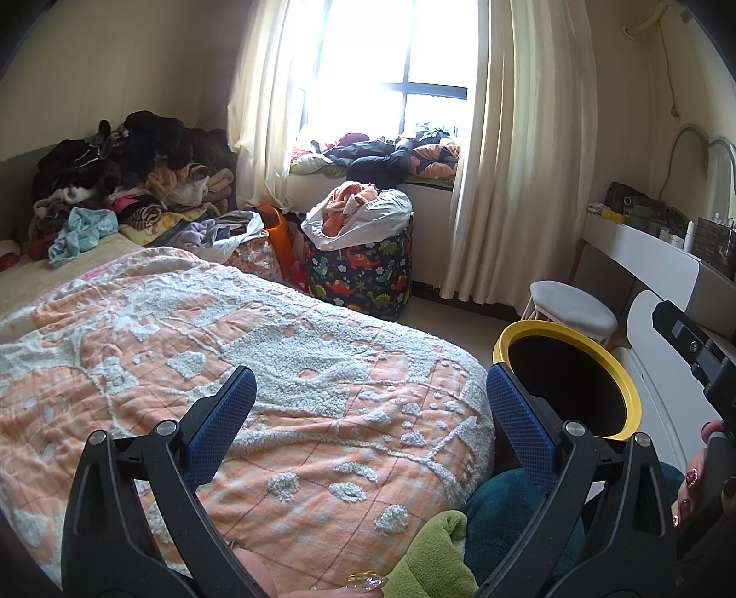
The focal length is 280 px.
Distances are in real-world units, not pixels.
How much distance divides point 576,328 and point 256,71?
2.14m

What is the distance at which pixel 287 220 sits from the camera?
1747 mm

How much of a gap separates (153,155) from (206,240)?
681 millimetres

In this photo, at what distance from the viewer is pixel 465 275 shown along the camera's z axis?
52.75 inches

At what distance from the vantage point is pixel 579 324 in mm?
645

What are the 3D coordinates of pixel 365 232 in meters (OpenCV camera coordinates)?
(-0.008, -0.244, 1.132)

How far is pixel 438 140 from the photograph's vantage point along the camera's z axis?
1383 mm

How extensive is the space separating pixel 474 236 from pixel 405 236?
1.103 ft

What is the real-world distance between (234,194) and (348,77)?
142.9 centimetres

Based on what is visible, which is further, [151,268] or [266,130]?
[266,130]

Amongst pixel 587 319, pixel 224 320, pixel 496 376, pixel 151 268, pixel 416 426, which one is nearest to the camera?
pixel 496 376

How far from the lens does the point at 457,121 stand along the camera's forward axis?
1.80 meters

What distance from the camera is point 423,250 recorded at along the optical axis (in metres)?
1.49

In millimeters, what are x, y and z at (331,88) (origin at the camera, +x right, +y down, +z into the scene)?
(-316, -1792, 2003)

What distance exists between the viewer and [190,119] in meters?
1.80

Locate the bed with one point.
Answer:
(230, 368)

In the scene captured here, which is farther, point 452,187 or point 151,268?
point 452,187

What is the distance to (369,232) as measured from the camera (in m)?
1.13
